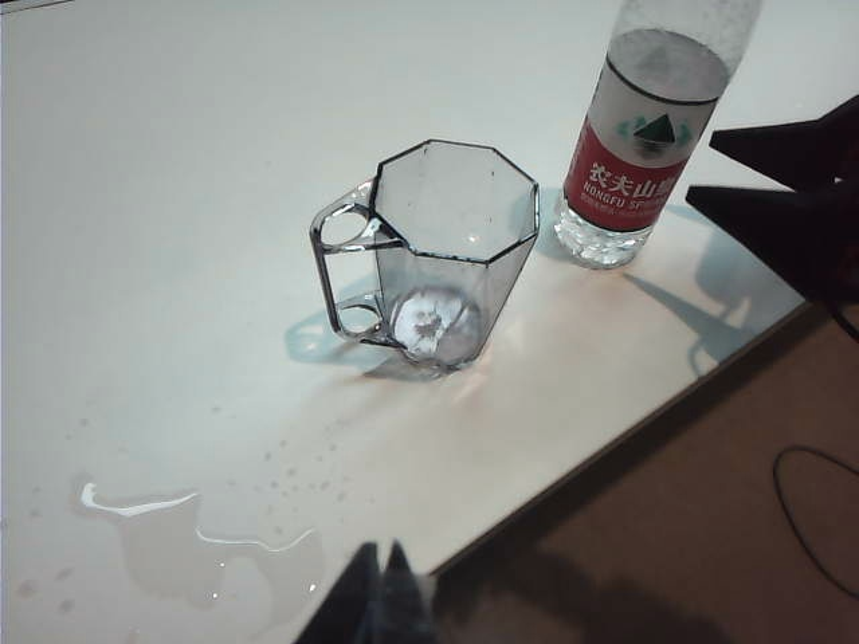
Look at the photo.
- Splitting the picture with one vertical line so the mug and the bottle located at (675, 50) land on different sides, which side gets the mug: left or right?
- left
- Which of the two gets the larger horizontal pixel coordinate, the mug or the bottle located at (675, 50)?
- the bottle
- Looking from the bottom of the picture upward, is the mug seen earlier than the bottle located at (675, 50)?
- yes
